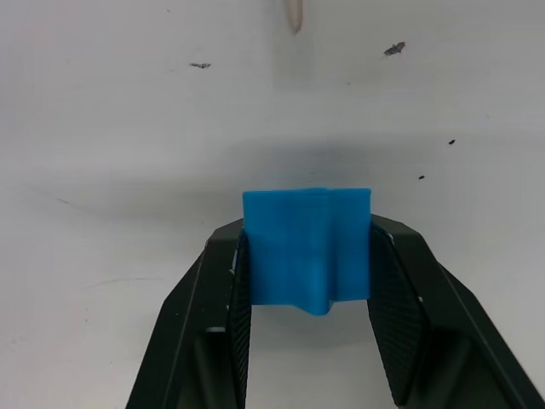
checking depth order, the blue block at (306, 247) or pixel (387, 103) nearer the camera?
The blue block at (306, 247).
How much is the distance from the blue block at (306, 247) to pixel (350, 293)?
0.017 meters.
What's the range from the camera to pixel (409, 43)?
0.102 meters.
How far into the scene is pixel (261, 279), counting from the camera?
0.083 meters.
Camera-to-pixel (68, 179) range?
0.098 meters.
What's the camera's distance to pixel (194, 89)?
0.099 meters.
